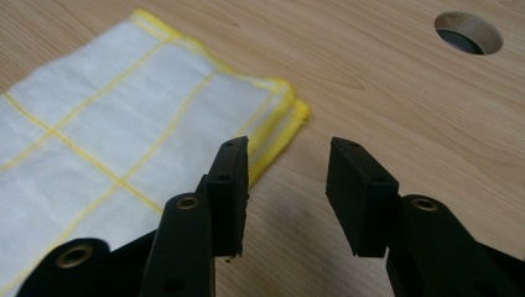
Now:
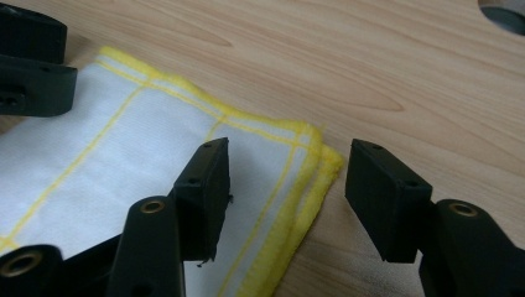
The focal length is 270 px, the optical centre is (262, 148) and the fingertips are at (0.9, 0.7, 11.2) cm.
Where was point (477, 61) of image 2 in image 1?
[425, 63]
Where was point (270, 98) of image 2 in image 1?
[263, 66]
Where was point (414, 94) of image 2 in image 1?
[373, 79]
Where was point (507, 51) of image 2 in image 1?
[448, 59]
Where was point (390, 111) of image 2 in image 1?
[353, 88]
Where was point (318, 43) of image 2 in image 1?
[307, 34]
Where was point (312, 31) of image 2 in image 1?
[303, 24]
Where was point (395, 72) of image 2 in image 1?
[362, 62]
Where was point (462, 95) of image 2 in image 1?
[409, 85]
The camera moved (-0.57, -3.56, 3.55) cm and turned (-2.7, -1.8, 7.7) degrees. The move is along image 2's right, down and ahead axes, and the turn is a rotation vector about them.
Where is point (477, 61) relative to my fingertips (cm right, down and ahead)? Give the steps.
In image 1: (425, 63)
Lens distortion: small
With the camera's turn undone = (425, 63) rotated by (2.7, 1.8, -7.7) degrees = (426, 24)
Disparity in x = 426 - 477 = -51 px
Pixels from centre = 426 - 262 = 164 px
Depth = (focal length * move right - pixels from centre * move ahead) / disparity = (270 * (-0.57) - 164 * 3.55) / (-51) = (-153.9 - 582.2) / (-51) = -736.1 / (-51) = 14.4 cm
Right of the camera = (x - centre x) * depth / focal length = (477 - 262) * 14.4 / 270 = 11.5 cm
Down from the camera = (y - centre y) * depth / focal length = (61 - 148) * 14.4 / 270 = -4.6 cm
From the fingertips = (right, down, depth) - fingertips = (11.5, -4.6, 14.4) - (0.9, 0.7, 11.2) = (10.6, -5.3, 3.2) cm
Would the fingertips close on that exact spot? no
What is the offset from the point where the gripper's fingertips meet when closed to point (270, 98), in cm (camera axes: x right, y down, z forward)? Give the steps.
In image 1: (263, 66)
Lens distortion: small
With the camera's turn undone = (263, 66) rotated by (2.7, 1.8, -7.7) degrees = (260, 52)
Disparity in y = 52 - 98 = -46 px
Pixels from centre = 52 - 148 = -96 px
Depth = (focal length * move down - pixels from centre * move ahead) / disparity = (270 * (-3.56) - (-96) * 3.55) / (-46) = (-961.2 - (-340.8)) / (-46) = -620.4 / (-46) = 13.5 cm
Right of the camera = (x - centre x) * depth / focal length = (270 - 262) * 13.5 / 270 = 0.4 cm
Down from the camera = (y - centre y) * depth / focal length = (98 - 148) * 13.5 / 270 = -2.5 cm
From the fingertips = (right, down, depth) - fingertips = (0.4, -2.5, 13.5) - (0.9, 0.7, 11.2) = (-0.5, -3.2, 2.3) cm
Would the fingertips close on that exact spot? no
